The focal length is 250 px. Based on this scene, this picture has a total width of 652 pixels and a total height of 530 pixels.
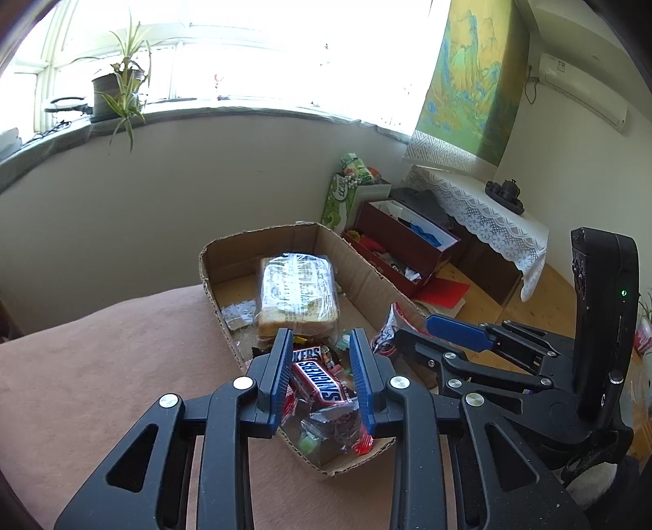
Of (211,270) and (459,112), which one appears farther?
(459,112)

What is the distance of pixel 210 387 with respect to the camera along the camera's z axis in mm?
199

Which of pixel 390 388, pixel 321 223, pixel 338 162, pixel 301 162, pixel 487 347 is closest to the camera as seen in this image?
pixel 390 388

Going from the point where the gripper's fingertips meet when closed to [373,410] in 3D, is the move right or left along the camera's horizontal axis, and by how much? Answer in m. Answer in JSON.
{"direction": "right", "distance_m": 0.017}

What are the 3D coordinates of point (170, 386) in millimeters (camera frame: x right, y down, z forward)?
(-142, 108, 186)

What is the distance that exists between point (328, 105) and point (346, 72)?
11.06 inches

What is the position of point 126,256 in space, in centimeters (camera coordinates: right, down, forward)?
(-51.8, -4.0, 51.9)

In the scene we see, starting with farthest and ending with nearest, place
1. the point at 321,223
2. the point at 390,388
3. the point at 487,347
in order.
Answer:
the point at 321,223
the point at 487,347
the point at 390,388

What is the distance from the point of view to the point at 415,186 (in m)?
1.059

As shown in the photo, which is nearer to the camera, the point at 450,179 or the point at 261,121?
the point at 261,121

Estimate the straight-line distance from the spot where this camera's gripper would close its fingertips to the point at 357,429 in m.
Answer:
0.091

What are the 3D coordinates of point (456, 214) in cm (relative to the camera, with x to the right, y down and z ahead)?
(57.4, -24.0, 93.5)

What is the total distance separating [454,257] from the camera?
4.136 feet

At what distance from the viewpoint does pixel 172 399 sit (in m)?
0.064

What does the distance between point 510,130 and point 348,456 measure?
2.325m

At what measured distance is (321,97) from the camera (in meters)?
1.320

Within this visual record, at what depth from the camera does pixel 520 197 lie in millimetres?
1526

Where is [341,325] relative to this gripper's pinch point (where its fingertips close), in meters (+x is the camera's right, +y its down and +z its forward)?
(0.024, 0.028, 0.156)

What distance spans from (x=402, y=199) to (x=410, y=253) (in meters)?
0.293

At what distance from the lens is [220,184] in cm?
59.6

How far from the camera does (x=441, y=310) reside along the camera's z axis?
681 millimetres

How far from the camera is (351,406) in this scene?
0.161m

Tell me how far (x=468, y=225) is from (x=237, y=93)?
130.7 cm

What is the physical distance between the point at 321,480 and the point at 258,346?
144 mm

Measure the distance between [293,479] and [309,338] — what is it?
0.441 feet

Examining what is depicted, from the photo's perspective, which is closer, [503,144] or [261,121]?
[261,121]

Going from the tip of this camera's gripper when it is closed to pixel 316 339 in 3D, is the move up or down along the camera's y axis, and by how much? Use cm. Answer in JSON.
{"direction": "down", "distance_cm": 3.2}
